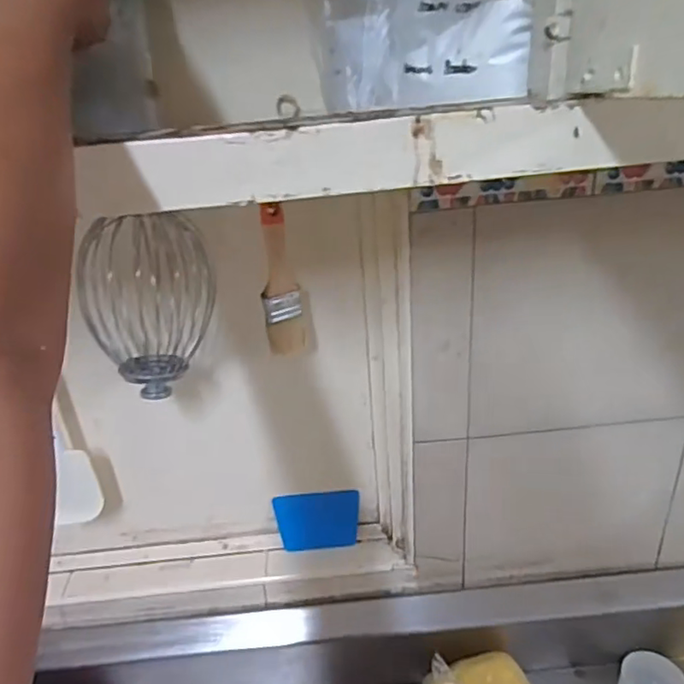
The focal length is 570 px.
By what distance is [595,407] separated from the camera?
75.1cm

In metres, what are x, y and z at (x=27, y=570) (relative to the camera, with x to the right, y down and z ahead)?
(-0.098, 0.071, 0.173)

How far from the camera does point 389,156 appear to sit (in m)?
0.370

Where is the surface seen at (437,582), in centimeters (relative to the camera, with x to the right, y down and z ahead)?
(14.3, 36.5, 84.3)

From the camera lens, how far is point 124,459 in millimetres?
823

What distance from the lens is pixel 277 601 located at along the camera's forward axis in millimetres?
836

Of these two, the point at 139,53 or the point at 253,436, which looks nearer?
the point at 139,53

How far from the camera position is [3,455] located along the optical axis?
17.9cm

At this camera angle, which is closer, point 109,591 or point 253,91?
point 253,91

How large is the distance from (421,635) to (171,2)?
2.828 feet

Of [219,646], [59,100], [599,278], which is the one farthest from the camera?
[219,646]

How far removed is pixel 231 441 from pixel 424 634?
41.0 centimetres

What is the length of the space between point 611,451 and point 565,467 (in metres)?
0.065

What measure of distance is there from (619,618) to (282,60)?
35.91 inches

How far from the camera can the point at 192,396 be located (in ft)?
2.519

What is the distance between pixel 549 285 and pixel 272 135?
436mm

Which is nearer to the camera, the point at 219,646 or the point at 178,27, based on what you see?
the point at 178,27

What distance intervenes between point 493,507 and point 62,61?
0.714 metres

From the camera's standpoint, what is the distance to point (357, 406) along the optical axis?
802 millimetres

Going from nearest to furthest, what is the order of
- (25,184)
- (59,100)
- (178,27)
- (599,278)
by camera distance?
(25,184)
(59,100)
(178,27)
(599,278)

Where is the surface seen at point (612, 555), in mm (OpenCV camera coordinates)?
(397, 315, 823)

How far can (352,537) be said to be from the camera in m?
0.866

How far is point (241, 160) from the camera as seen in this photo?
366 mm
